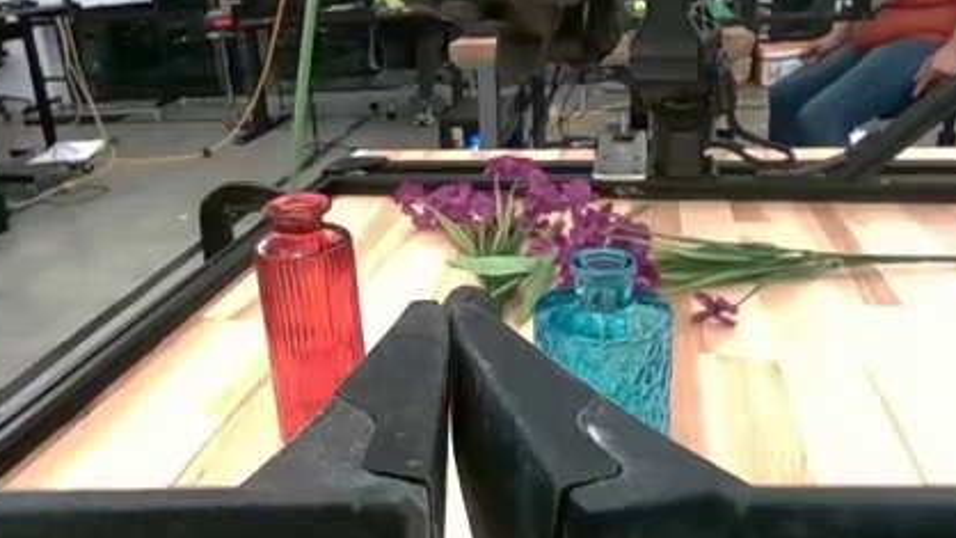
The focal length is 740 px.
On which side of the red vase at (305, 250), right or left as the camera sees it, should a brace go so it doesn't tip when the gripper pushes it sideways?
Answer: left
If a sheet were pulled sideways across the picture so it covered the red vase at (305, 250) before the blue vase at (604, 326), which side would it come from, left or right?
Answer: left
